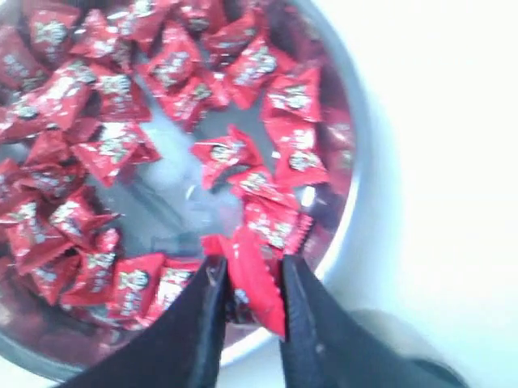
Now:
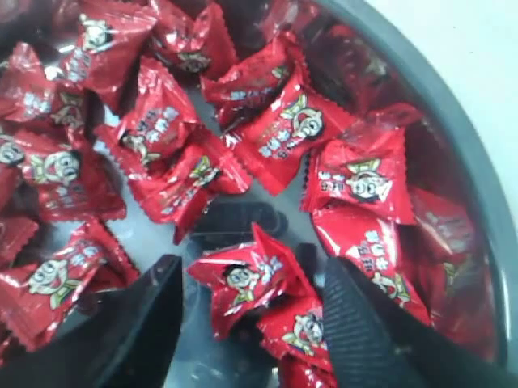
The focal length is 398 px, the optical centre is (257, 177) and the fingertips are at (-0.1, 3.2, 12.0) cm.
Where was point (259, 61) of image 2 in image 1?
[238, 24]
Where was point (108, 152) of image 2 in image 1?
[142, 80]
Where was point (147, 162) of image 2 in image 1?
[168, 86]
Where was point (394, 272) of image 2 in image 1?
[309, 150]
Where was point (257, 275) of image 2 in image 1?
[229, 150]
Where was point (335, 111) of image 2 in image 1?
[282, 57]
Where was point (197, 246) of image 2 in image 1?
[194, 137]
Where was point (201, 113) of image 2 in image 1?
[201, 58]
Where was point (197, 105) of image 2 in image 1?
[199, 53]
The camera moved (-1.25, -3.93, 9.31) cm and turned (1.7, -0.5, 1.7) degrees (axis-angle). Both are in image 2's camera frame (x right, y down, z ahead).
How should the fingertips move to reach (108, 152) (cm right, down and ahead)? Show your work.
In image 1: (142, 80)
Lens distortion: small
Without the rotation = (142, 80) rotated by (-1.7, 0.5, -1.7) degrees = (144, 96)
Disparity in y = 96 - 152 = -56 px
Pixels from centre = 96 - 177 = -81 px
Depth = (focal length × move down - pixels from centre × move ahead) / disparity = (398 × (-3.93) - (-81) × 9.31) / (-56) = (-1564.14 - (-754.11)) / (-56) = -810.03 / (-56) = 14.5 cm
Right of the camera = (x - centre x) × depth / focal length = (108 - 257) × 14.5 / 398 = -5.4 cm
Down from the camera = (y - centre y) × depth / focal length = (152 - 177) × 14.5 / 398 = -0.9 cm
From the fingertips = (right, down, depth) - fingertips = (-5.4, -0.9, 14.5) - (-0.1, 3.2, 12.0) = (-5.3, -4.1, 2.5) cm
Is that point where the fingertips would close? no
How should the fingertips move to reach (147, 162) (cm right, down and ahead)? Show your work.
In image 1: (168, 86)
Lens distortion: small
Without the rotation = (168, 86) rotated by (-1.7, 0.5, -1.7) degrees = (170, 101)
Disparity in y = 101 - 162 = -61 px
Pixels from centre = 101 - 177 = -76 px
Depth = (focal length × move down - pixels from centre × move ahead) / disparity = (398 × (-3.93) - (-76) × 9.31) / (-61) = (-1564.14 - (-707.56)) / (-61) = -856.58 / (-61) = 14.0 cm
Right of the camera = (x - centre x) × depth / focal length = (147 - 257) × 14.0 / 398 = -3.9 cm
Down from the camera = (y - centre y) × depth / focal length = (162 - 177) × 14.0 / 398 = -0.5 cm
From the fingertips = (right, down, depth) - fingertips = (-3.9, -0.5, 14.0) - (-0.1, 3.2, 12.0) = (-3.8, -3.7, 2.0) cm
Is that point where the fingertips would close? no
